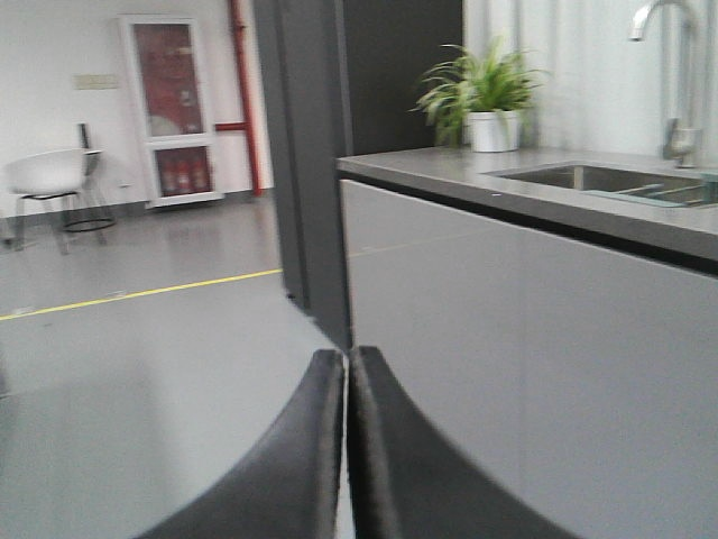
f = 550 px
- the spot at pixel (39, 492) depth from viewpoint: 1.6 metres
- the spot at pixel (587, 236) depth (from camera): 1.0 metres
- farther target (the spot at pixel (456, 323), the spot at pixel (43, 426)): the spot at pixel (43, 426)
